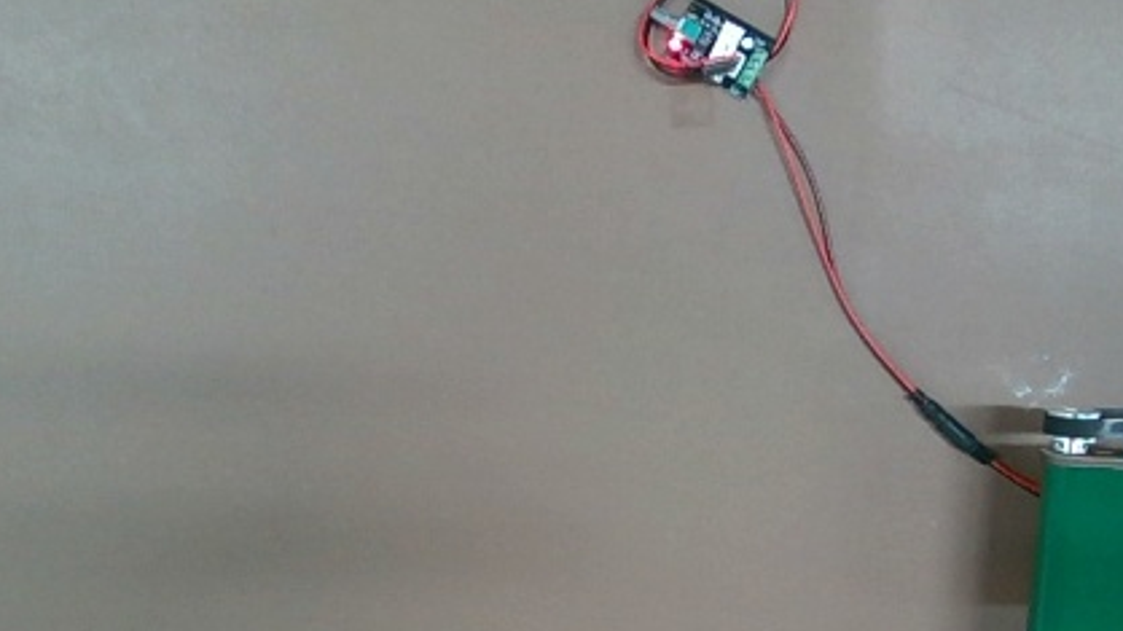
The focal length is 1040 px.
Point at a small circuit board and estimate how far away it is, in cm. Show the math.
Position in the image: (710, 36)
Endpoints: (672, 16), (761, 72)
Apparent size = √((761 - 672)² + (72 - 16)²) = 105 px
Actual size ≈ 5.4 cm
Depth = focal length · actual size / apparent size = 1040 · 5.4 / 105 = 53.5 cm
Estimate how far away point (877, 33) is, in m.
0.55
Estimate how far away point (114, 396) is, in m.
0.57
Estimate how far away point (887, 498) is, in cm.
59.5
